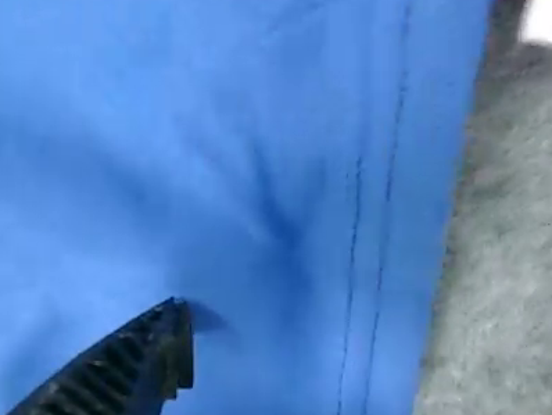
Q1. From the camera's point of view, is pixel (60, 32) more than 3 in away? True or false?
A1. True

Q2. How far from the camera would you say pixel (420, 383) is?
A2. 0.161 m

